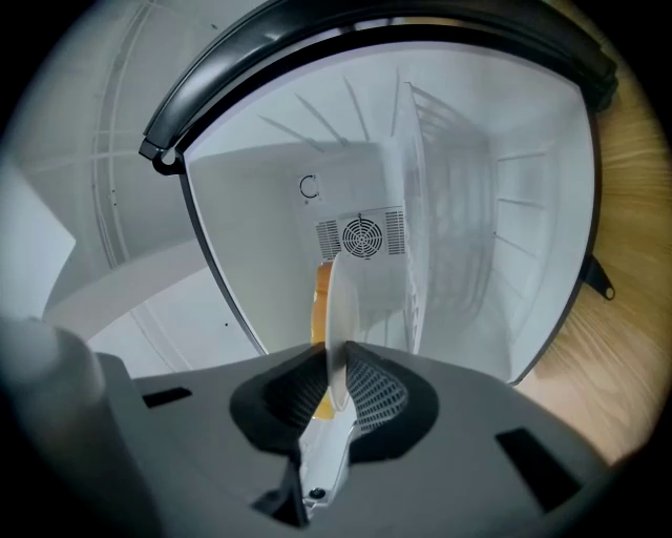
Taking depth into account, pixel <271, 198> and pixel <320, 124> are fifteen centimetres apart.
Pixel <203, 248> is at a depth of sixteen centimetres.
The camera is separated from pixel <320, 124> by fourteen centimetres.
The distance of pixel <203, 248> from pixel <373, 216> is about twenty-seven centimetres.
